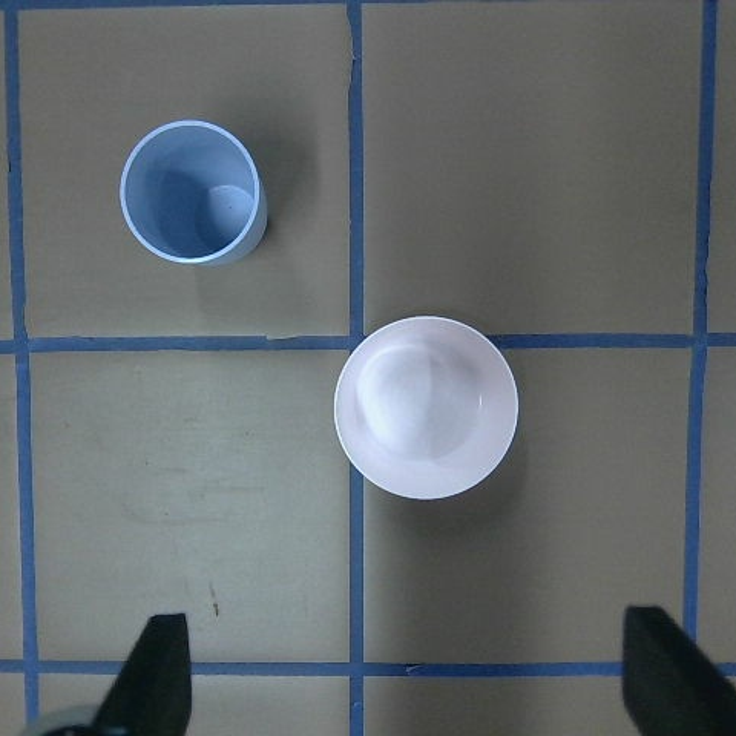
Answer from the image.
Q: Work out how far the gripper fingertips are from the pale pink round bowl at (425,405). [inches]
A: 13.7 in
